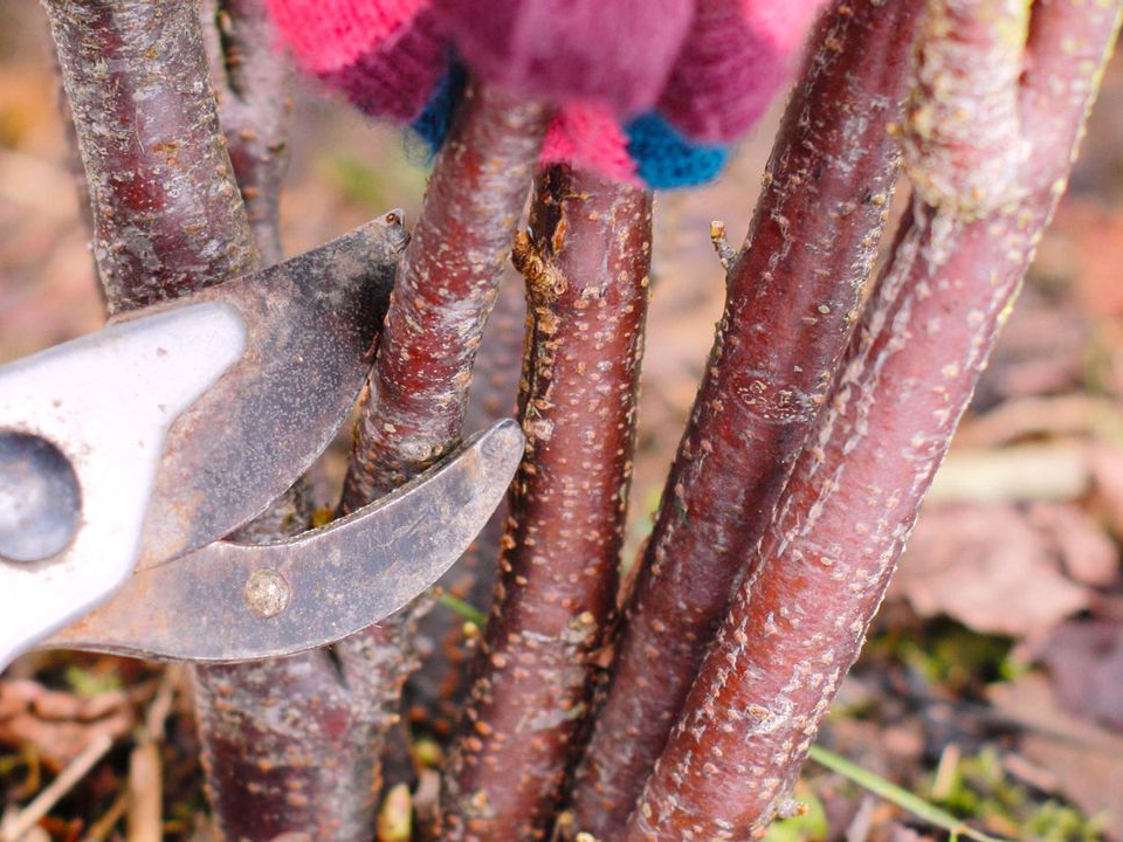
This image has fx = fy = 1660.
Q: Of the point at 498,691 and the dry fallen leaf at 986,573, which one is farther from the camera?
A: dry fallen leaf at 986,573
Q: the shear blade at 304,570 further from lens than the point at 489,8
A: yes
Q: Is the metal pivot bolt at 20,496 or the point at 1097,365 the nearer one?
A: metal pivot bolt at 20,496
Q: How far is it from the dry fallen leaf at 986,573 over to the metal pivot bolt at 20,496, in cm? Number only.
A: 17.7
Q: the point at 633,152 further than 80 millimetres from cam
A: yes
